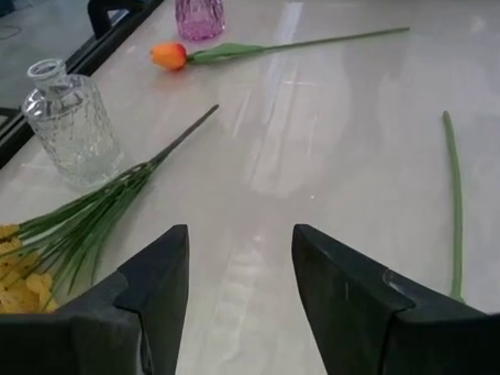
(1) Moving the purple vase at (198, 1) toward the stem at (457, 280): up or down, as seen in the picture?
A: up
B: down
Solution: B
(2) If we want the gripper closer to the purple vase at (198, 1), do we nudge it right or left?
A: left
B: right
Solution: A
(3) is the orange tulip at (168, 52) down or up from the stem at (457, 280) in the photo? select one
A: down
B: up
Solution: B
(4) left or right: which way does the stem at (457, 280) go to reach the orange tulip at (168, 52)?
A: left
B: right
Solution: A
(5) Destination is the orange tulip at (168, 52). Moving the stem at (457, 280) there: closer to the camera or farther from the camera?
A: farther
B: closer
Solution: A
